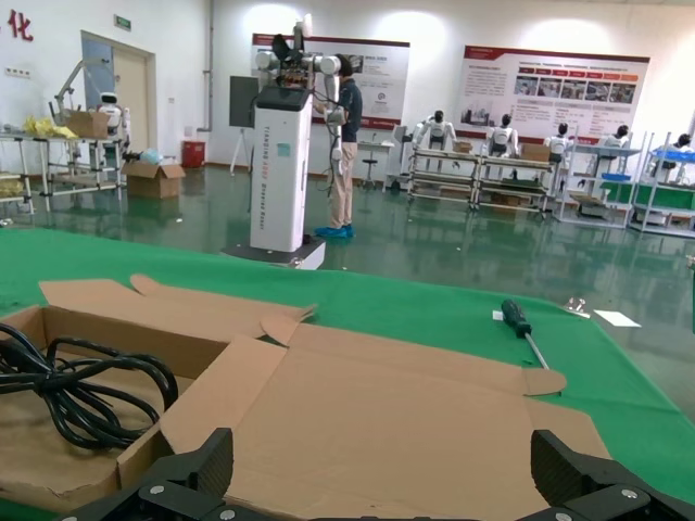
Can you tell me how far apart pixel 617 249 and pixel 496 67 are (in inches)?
114.23

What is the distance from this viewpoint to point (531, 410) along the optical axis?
378 millimetres

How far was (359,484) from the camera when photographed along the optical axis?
0.926 feet

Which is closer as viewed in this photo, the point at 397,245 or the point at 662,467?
the point at 662,467

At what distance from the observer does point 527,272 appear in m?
3.454

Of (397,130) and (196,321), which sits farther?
(397,130)

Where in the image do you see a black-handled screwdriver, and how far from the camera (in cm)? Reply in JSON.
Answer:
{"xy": [519, 322], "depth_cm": 63.5}

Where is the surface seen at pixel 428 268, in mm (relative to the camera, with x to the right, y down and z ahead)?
(612, 44, 3326)

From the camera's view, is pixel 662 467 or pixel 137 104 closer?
pixel 662 467

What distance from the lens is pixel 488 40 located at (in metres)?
5.641

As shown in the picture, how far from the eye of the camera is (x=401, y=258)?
137.79 inches

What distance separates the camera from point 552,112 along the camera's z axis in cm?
569.6

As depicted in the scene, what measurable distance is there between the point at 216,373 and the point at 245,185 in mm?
5888

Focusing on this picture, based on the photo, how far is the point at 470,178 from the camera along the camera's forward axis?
560.6 cm

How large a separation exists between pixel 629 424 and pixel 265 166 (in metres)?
2.299

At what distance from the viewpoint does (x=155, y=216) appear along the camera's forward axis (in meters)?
4.028

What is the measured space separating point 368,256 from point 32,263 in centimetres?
281.7

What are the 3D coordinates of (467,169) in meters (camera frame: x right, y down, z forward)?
(1.576, -1.249, 5.697)
